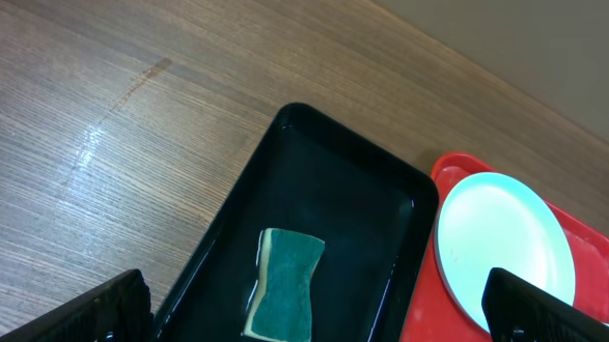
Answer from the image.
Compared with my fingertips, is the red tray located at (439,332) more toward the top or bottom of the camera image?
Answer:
bottom
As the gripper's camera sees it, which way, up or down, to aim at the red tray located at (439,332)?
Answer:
down
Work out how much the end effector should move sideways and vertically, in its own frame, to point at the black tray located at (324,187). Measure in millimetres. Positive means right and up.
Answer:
(8, -99)
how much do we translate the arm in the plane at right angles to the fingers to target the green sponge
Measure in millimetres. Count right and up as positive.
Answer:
(-30, -158)
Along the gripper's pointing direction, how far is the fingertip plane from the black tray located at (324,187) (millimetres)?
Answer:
236
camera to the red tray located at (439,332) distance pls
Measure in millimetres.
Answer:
337
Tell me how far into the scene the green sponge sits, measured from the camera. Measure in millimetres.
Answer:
269
